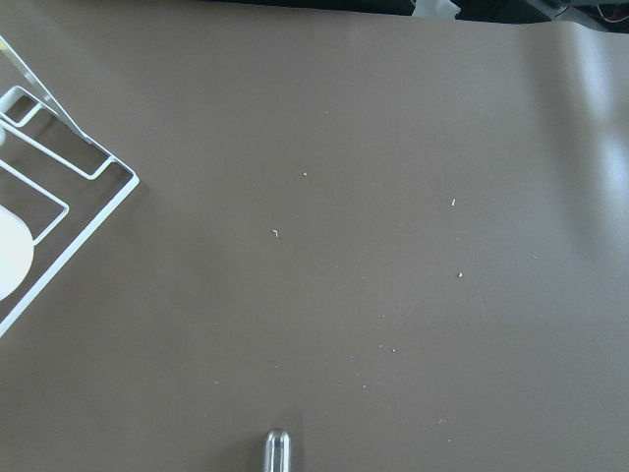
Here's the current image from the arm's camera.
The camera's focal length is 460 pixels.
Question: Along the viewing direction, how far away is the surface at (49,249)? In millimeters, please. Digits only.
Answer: 381

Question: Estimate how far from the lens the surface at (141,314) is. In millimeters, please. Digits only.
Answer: 383

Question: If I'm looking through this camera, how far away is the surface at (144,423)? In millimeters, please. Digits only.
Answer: 367

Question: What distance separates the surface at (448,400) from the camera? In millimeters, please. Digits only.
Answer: 403

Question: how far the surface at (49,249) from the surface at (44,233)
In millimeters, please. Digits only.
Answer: 14

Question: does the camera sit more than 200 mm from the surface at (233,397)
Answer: yes

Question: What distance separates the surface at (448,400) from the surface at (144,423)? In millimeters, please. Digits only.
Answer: 257

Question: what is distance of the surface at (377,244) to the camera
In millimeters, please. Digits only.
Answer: 423

